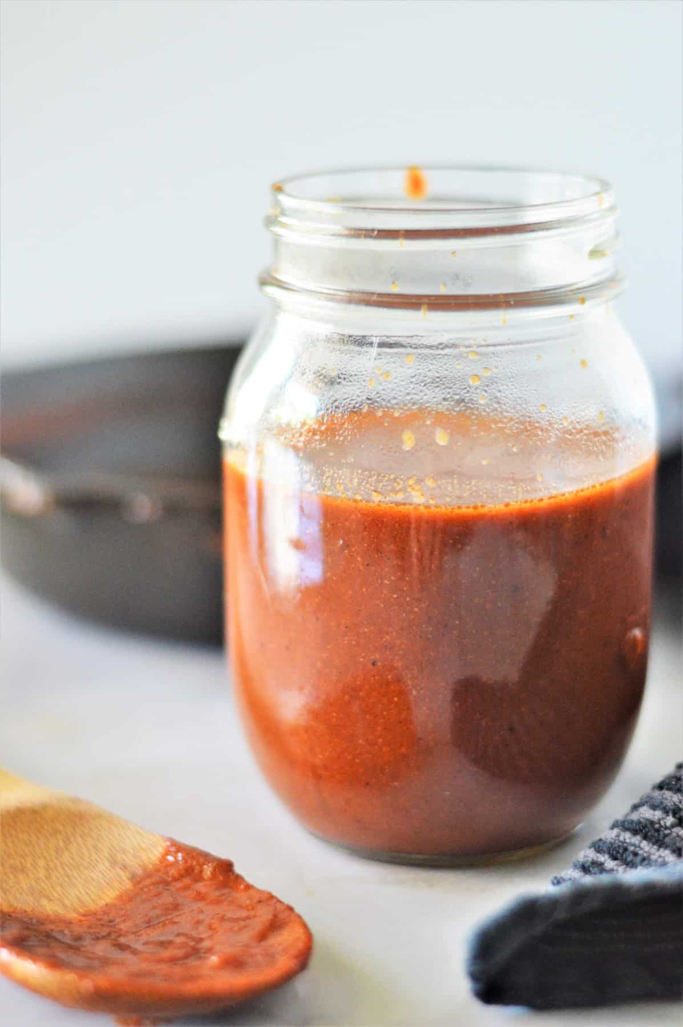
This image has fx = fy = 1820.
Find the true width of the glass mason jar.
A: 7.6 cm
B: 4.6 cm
A
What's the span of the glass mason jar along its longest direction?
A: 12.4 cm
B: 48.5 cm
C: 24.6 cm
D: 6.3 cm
A
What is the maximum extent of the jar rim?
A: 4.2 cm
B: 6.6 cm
B
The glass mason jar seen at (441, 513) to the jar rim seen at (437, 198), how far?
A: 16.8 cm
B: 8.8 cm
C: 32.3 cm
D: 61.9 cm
B
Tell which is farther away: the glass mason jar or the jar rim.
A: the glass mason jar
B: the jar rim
B
